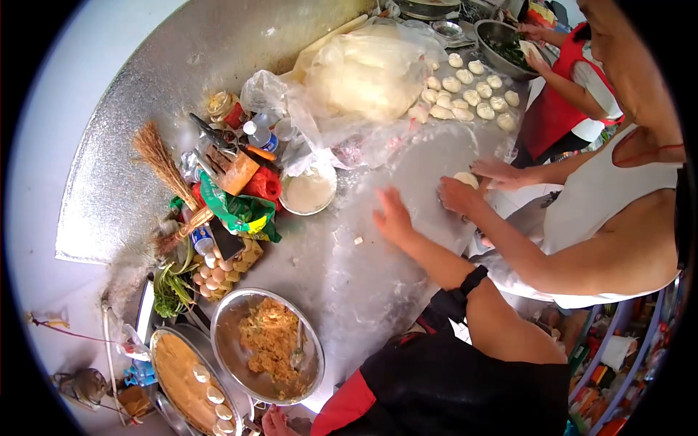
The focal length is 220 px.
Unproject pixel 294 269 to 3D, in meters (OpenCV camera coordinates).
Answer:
(-0.169, 0.146, 0.625)

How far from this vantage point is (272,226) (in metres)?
0.651

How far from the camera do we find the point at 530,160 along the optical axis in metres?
0.951

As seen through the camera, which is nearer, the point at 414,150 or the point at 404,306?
the point at 404,306

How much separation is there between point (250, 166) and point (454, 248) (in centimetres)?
58.8

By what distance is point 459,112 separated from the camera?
631mm

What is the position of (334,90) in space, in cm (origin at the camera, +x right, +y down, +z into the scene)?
(-5.9, -42.2, 63.9)

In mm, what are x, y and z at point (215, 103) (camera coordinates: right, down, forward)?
(-392, -332, 487)

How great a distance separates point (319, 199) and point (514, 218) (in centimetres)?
73.7

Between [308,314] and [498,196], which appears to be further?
[498,196]

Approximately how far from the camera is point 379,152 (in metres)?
0.646

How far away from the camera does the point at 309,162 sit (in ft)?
1.826

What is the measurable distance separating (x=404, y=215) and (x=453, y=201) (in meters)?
0.160

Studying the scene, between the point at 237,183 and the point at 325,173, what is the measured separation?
0.805 ft

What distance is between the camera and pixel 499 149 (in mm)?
589

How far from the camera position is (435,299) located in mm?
364

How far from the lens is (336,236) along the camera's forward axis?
2.063 feet

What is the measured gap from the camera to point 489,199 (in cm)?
143.4

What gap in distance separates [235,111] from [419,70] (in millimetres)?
675

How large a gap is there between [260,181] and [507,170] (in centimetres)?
67.4
